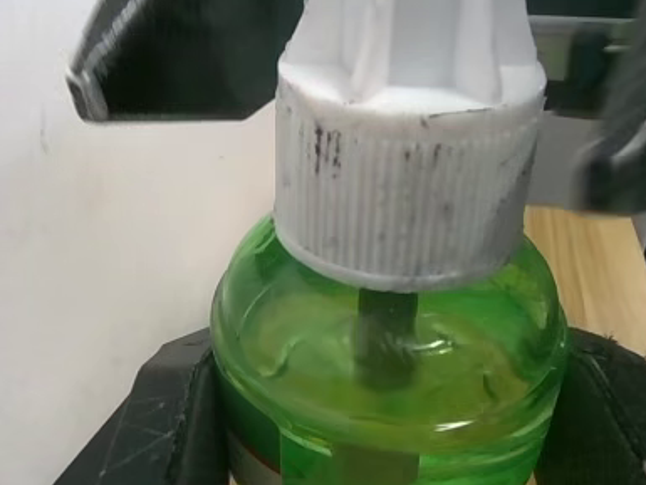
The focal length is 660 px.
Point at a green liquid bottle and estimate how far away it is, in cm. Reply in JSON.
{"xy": [386, 415], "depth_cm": 6.8}
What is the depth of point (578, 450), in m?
0.07
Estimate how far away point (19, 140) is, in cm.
25.7
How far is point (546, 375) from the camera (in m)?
0.07
